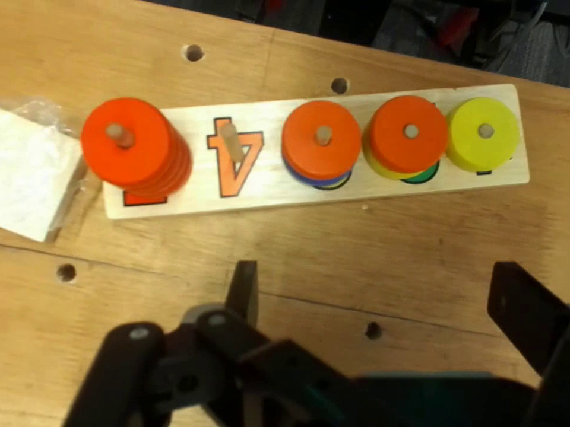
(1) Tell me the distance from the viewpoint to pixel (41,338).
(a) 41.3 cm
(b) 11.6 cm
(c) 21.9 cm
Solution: (c) 21.9 cm
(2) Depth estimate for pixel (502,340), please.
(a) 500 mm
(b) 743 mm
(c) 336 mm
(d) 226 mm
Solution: (d) 226 mm
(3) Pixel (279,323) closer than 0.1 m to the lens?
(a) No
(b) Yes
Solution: (a) No
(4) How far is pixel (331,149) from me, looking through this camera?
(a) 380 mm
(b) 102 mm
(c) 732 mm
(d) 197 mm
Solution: (d) 197 mm
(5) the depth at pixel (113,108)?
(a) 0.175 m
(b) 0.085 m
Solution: (a) 0.175 m
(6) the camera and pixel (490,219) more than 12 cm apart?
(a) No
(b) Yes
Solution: (b) Yes
